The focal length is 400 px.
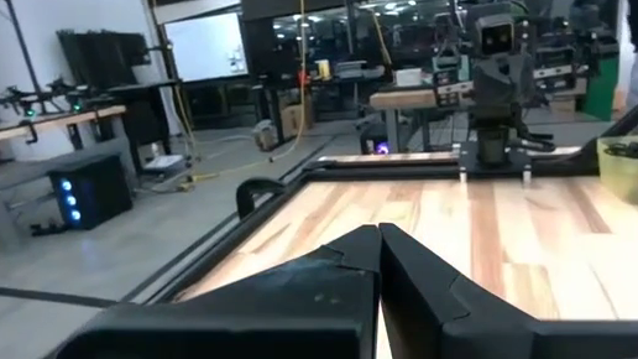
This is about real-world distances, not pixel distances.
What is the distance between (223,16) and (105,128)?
1.771 metres

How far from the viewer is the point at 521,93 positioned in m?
0.488

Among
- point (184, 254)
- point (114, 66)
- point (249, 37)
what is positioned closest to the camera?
point (184, 254)

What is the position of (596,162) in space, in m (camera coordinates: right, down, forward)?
(0.466, -0.028, 0.646)

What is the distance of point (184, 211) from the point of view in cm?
315.8

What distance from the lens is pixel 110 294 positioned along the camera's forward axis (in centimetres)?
211.9

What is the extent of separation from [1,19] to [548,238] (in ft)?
15.292

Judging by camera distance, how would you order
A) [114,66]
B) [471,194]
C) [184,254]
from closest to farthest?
[471,194] → [184,254] → [114,66]

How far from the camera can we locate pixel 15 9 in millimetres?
3696

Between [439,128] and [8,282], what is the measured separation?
114.34 inches

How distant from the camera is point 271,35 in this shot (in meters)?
4.327

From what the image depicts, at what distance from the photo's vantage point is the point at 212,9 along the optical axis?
4518 mm

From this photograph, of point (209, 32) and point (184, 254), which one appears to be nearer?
point (184, 254)

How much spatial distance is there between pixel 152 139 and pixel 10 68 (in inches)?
52.92

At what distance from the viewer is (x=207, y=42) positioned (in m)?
4.549

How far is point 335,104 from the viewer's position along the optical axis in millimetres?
4534

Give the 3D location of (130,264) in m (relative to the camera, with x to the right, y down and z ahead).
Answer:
(-1.111, 0.500, 2.420)

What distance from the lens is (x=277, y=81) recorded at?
172.23 inches

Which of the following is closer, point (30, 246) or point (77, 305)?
point (77, 305)

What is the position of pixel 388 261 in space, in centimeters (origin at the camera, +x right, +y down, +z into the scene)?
(1.5, 1.8, 8.6)

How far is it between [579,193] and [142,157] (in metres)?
4.128

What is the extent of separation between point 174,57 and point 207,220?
262.7 centimetres

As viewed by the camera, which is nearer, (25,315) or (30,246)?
(25,315)
